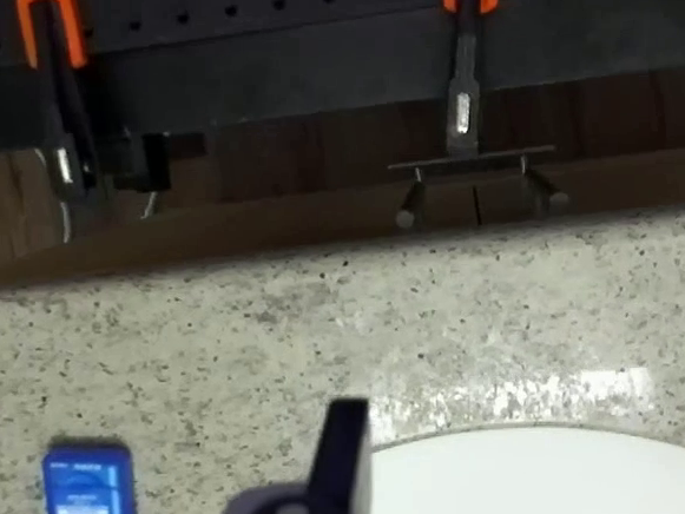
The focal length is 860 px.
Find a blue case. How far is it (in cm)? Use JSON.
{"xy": [87, 469], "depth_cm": 42.7}
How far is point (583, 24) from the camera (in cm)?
48.4
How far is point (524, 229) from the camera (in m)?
0.421
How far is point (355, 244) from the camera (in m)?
0.421
